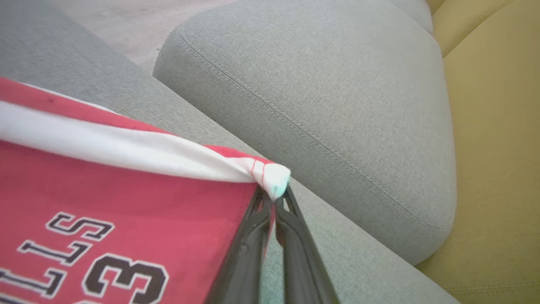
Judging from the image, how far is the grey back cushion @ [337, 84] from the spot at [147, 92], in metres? Around 0.276 m.
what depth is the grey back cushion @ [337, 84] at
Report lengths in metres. Around 0.341 m.
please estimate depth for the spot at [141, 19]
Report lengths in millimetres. Around 838 mm.
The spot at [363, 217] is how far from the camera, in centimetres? Around 29.4 cm.
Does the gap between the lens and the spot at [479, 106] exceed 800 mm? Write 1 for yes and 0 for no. 0
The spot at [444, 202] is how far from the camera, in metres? Around 0.316 m.
